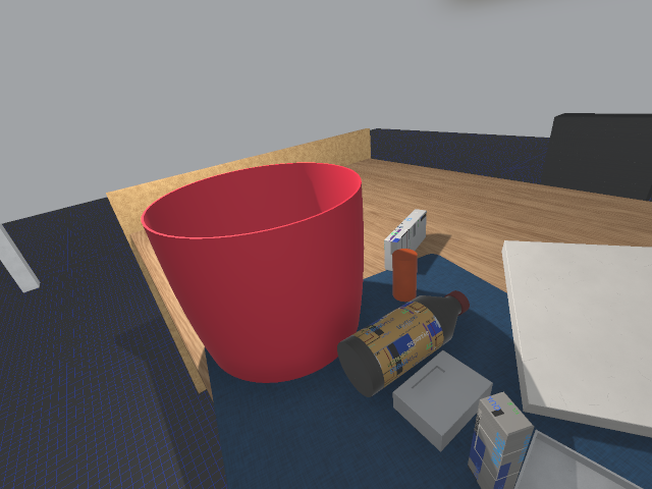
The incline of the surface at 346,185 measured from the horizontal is 90°.
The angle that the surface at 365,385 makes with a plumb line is 0°.
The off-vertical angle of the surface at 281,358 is 7°.
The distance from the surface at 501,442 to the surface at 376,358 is 12.6 cm.
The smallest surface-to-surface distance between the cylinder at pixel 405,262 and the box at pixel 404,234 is 4.4 cm.
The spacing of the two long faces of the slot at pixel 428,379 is 1.1 cm.
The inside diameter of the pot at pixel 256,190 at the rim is 24.9 cm.
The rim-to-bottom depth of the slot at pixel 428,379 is 0.4 cm.
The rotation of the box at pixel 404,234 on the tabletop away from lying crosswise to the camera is 55°.
